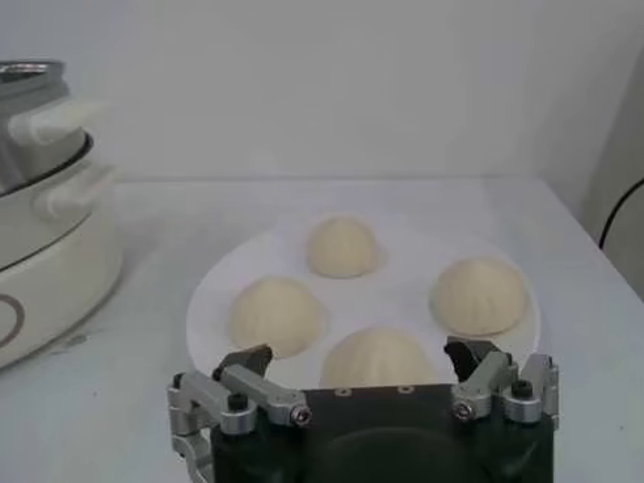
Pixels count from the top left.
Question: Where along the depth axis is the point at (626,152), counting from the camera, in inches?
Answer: 24.5

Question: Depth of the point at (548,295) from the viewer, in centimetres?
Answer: 41.7

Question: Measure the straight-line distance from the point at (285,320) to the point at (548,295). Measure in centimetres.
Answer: 25.9

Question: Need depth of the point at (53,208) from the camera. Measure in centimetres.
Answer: 37.4

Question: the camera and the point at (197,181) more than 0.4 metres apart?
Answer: yes

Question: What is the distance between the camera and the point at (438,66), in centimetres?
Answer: 59.4

